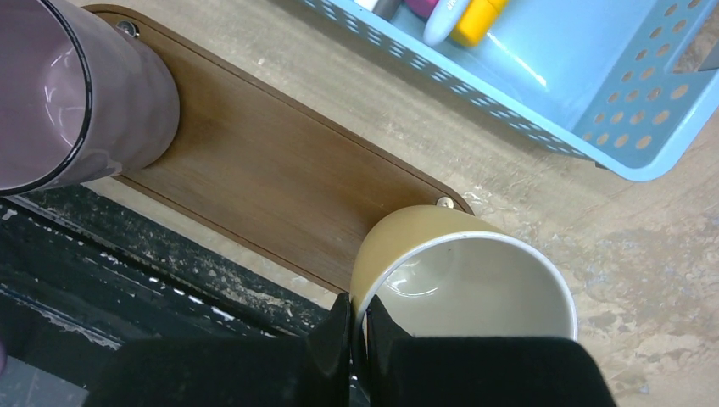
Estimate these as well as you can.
So how far is the surface at (218,192) from the surface at (204,253)? (Unit: cm) A rough figure will do.
Answer: 6
So how far is the surface at (640,74) from the surface at (220,33)? (Unit: cm) A rough figure will do.
Answer: 27
So how far is the surface at (672,173) from the surface at (195,321)? (Unit: cm) A rough figure will do.
Answer: 37
Can you tell how far the surface at (220,33) is from the camera? (Unit: cm) A rough figure will do.
Answer: 24
Give me the depth of the surface at (348,88). (Unit: cm) A rough figure will do.
Answer: 25
What's the depth of the surface at (195,321) in this frame? (Unit: cm) A rough figure will do.
Answer: 28
So is the surface at (218,192) further from the camera than 40 centimeters, would you say? Reply YES or NO.
Answer: NO
Identify whichever of the surface at (640,74) and the surface at (204,253) lies farther from the camera.
Answer: surface at (204,253)
